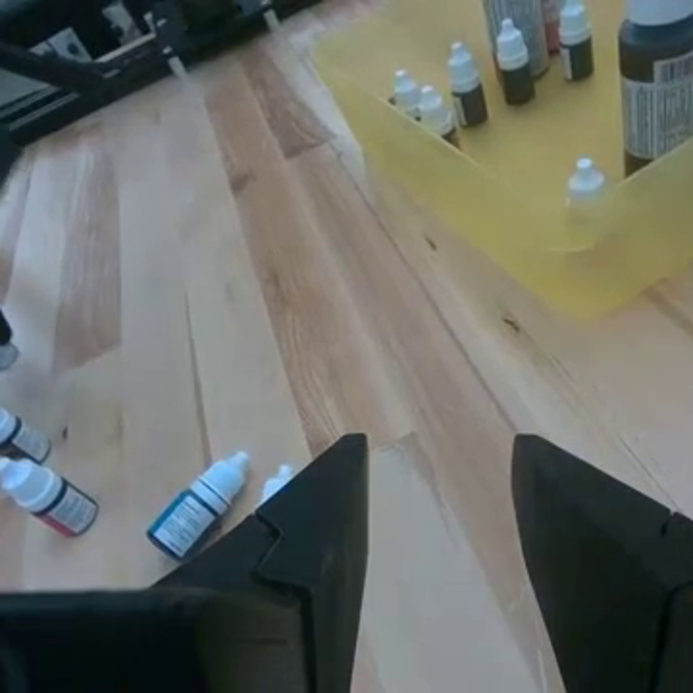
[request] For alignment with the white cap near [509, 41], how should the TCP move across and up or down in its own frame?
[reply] right: 62 millimetres and up: 96 millimetres
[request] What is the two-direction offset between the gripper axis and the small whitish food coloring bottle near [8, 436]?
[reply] left: 188 millimetres and down: 86 millimetres
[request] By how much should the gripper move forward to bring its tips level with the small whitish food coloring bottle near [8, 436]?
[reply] 165 millimetres
